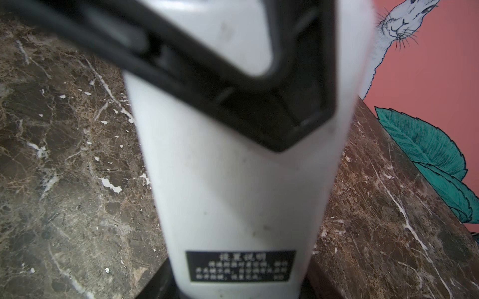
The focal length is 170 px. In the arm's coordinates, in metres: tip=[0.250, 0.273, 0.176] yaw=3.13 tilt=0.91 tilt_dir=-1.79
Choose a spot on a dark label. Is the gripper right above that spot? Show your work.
Dark label: at (239, 265)
Where the gripper would land: (205, 241)
Offset right in the image ≈ -0.011 m, after correcting for the viewing angle (in raw pixels, the point is right of the landing spot)
Offset up in the image ≈ 0.000 m
Image right, in the arm's axes = (cos(yaw), sin(yaw)) = (cos(3.13), sin(3.13)) = (-1.000, 0.012)
Image up, in the arm's axes = (-sin(yaw), cos(yaw)) = (-0.012, -1.000)
Move = offset right × image right + offset up × image up = -0.011 × (-1.000, 0.012) + 0.000 × (-0.012, -1.000) = (0.011, 0.000) m
Goal = tip + move = (0.250, 0.273) + (0.011, 0.000) = (0.261, 0.273) m
Length of the move = √(0.011² + 0.000²) = 0.011 m
Lined up (within 0.02 m)? 0.011 < 0.02, so yes
